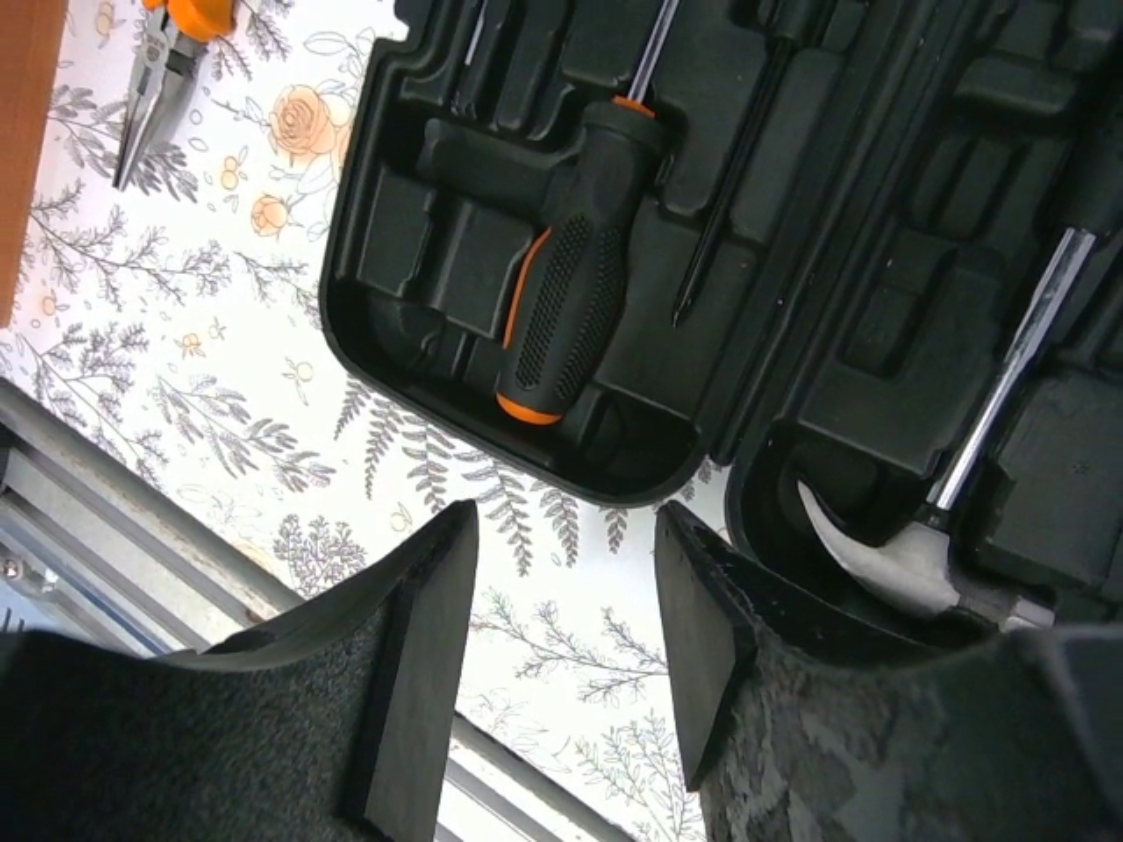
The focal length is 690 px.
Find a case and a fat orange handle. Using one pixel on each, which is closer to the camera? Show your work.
Case: at (886, 244), depth: about 17.7 cm
Fat orange handle: at (571, 290), depth: about 19.9 cm
Compare the depths: 17.7 < 19.9
Closer to the camera: case
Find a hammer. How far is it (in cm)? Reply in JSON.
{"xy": [909, 570], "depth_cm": 18.4}
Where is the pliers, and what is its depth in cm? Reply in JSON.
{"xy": [178, 34], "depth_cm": 26.8}
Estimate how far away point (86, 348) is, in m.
0.326
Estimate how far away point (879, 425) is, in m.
0.181
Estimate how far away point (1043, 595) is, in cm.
17.6
